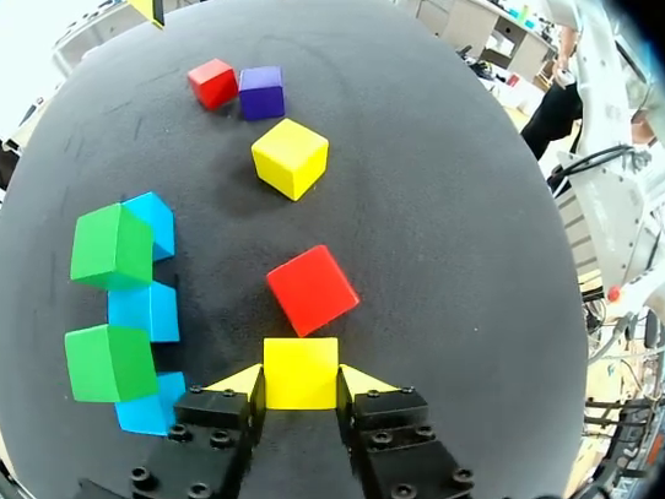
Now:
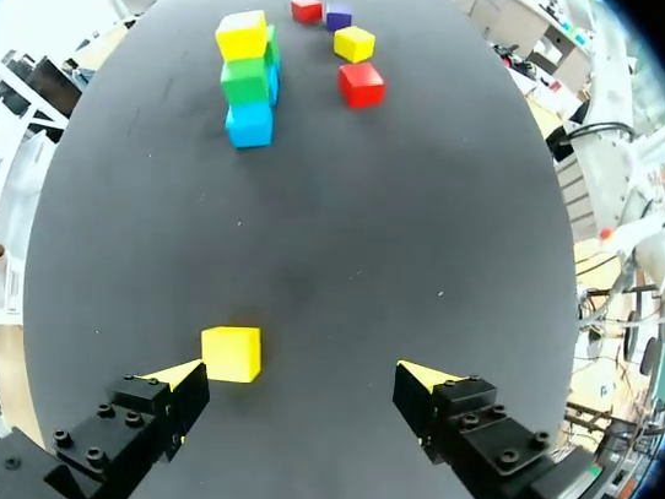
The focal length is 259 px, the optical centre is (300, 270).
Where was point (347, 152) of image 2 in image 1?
[302, 424]
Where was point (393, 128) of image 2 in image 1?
[371, 356]
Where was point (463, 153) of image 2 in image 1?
[474, 354]
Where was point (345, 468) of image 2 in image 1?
out of view
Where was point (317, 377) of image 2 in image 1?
out of view
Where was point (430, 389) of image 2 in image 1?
on the gripper
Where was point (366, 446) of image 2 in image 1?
out of view
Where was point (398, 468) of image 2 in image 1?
out of view
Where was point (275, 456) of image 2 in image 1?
out of view
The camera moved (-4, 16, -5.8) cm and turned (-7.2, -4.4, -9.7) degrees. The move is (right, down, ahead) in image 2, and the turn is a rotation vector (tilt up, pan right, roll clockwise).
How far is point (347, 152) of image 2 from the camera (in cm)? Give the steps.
In image 1: (302, 424)
Lens distortion: too large to triangulate
Depth ≈ 18.7 cm
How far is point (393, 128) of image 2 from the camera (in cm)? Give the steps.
In image 1: (371, 356)
Lens distortion: too large to triangulate
Depth ≈ 18.9 cm
